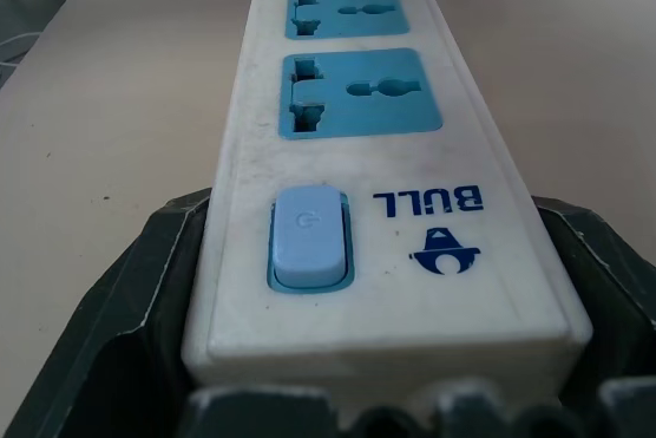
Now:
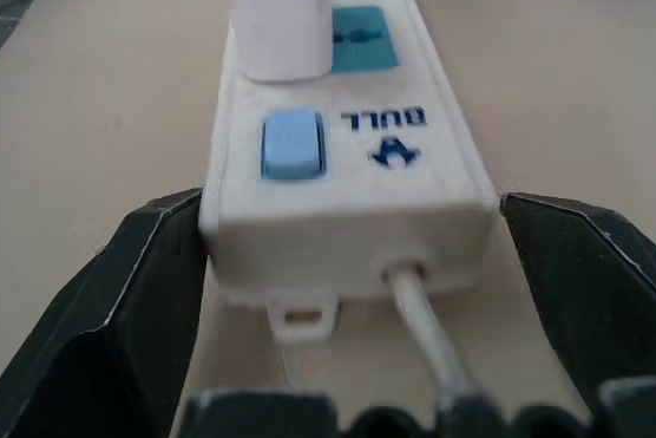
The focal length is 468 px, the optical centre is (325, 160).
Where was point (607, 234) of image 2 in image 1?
on the gripper
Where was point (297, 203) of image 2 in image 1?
[321, 315]
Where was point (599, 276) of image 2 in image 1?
on the gripper
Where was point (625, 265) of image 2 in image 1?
on the gripper
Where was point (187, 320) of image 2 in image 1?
on the gripper
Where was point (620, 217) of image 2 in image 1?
on the gripper
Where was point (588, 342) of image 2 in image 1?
on the gripper
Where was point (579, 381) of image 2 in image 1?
on the gripper
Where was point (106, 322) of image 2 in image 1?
on the gripper
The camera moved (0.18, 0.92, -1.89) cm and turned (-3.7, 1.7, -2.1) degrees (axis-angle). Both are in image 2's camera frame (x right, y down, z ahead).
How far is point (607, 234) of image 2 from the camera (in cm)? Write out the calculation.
Match in image 1: it moves with the camera, so can't triangulate
Depth: about 7.0 cm
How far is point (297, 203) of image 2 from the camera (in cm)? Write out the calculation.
Match in image 1: (321, 315)
Lens distortion: small
Without the rotation = (321, 315) rotated by (3.7, -1.7, 2.1) degrees = (302, 282)
Parallax in y = 282 - 203 = 79 px
Pixels from centre = 282 - 160 = 122 px
Depth = (focal length * move down - pixels from centre * move ahead) / parallax = (468 * 0.92 - 122 * (-1.89)) / 79 = (430.56 - (-230.58)) / 79 = 661.14 / 79 = 8.4 cm
